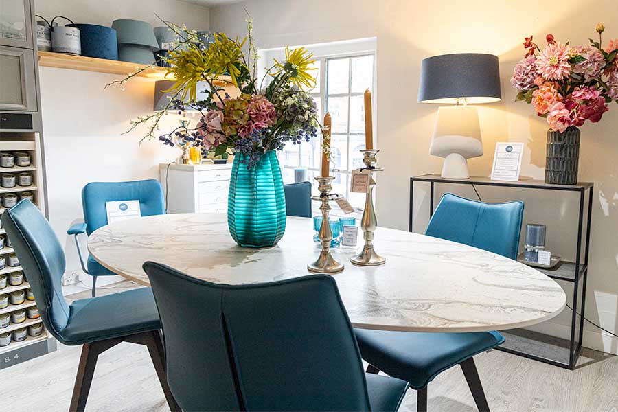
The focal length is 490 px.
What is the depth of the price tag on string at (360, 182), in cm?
144.4
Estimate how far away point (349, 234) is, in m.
1.70
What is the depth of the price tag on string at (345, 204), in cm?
149.8
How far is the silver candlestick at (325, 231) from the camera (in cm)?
145.9
